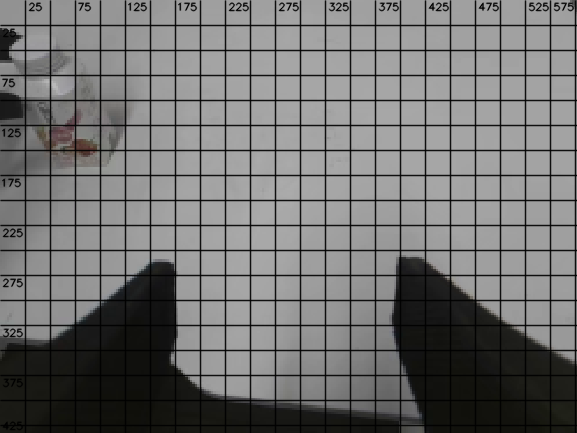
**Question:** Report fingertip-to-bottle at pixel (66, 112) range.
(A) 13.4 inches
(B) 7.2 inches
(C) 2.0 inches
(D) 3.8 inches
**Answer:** (A)

